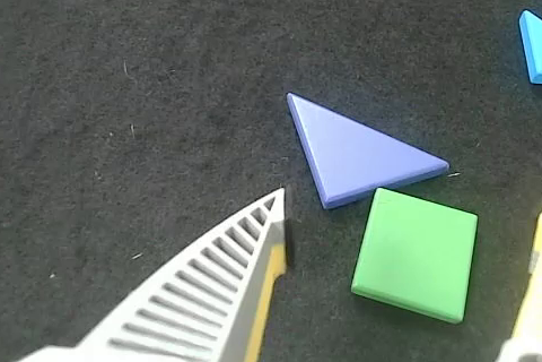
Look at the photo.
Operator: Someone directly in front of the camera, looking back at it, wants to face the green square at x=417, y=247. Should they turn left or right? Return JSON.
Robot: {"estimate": "left"}
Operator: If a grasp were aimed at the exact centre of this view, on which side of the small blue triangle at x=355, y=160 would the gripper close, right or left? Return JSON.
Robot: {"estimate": "left"}
